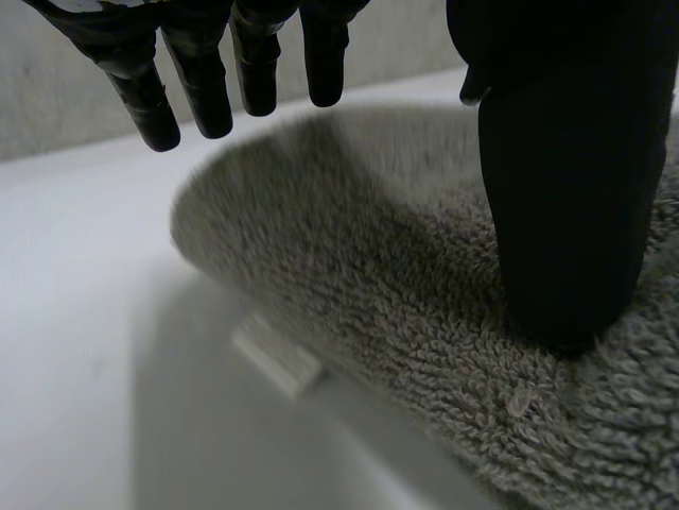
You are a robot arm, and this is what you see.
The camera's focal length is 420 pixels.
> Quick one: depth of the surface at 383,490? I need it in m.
The surface at 383,490 sits about 0.233 m away.
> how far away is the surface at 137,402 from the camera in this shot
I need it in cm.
27.4 cm.
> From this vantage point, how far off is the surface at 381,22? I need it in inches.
Depth: 27.1 in.
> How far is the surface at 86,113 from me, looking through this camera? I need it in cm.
Depth: 55.9 cm.
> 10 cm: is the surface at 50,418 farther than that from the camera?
yes
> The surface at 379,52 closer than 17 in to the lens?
no
